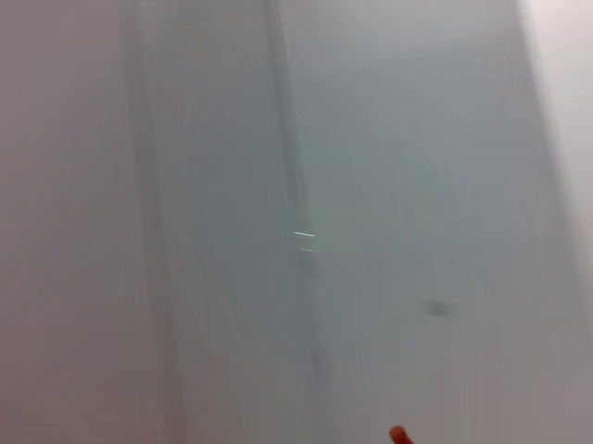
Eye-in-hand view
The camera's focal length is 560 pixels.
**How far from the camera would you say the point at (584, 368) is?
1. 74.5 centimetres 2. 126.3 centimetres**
1. 74.5 centimetres

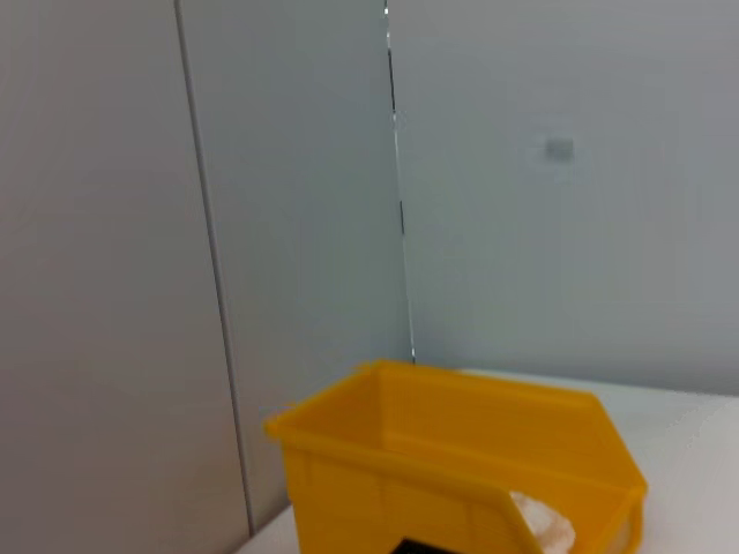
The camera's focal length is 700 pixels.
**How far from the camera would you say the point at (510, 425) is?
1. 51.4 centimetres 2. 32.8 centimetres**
1. 51.4 centimetres

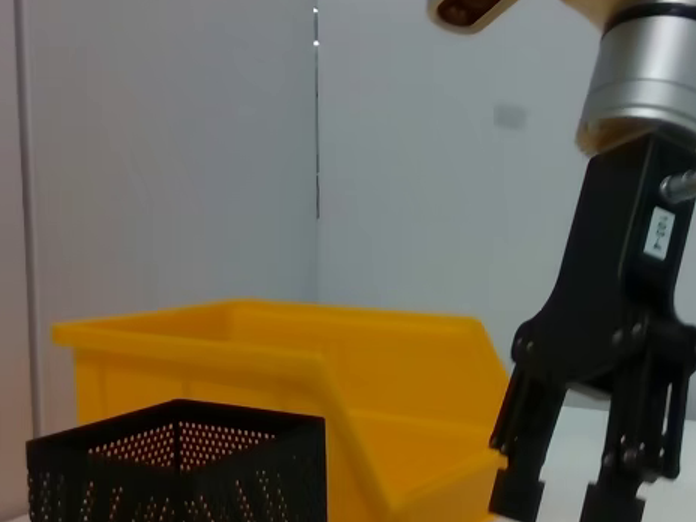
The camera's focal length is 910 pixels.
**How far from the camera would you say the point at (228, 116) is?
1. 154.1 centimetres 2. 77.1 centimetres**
2. 77.1 centimetres

